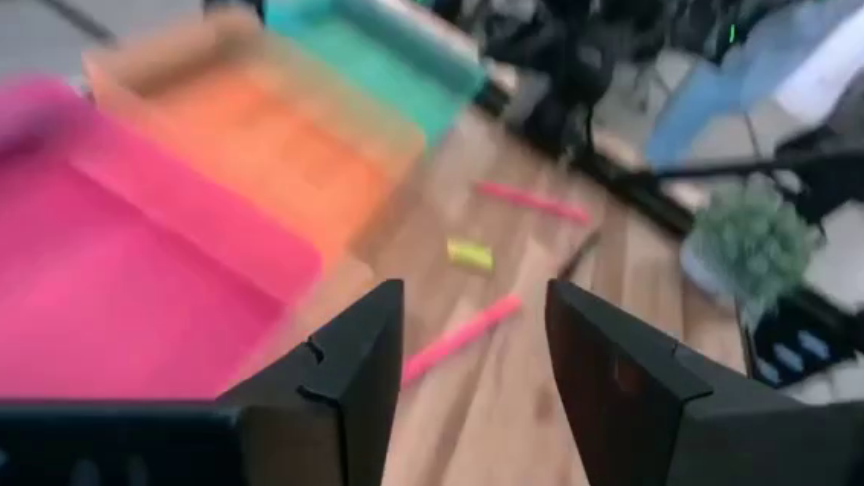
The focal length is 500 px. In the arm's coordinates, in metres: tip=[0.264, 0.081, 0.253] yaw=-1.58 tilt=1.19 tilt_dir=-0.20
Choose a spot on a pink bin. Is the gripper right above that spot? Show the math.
Pink bin: pixel (84, 259)
Going straight down, the gripper lands: below the image
Offset right in the image ≈ -0.167 m
Offset up in the image ≈ 0.163 m
Image right, in the arm's axes = (cos(yaw), sin(yaw)) = (cos(-1.58), sin(-1.58)) = (-0.009, -1.000)
Image up, in the arm's axes = (-sin(yaw), cos(yaw)) = (1.000, -0.009)
Move = offset right × image right + offset up × image up = -0.167 × (-0.009, -1.000) + 0.163 × (1.000, -0.009) = (0.165, 0.166) m
Target = tip + move = (0.264, 0.081) + (0.165, 0.166) = (0.429, 0.247) m
Distance to move = √(0.165² + 0.166²) = 0.234 m
Lined up (within 0.02 m)? 0.234 ≥ 0.02, so no
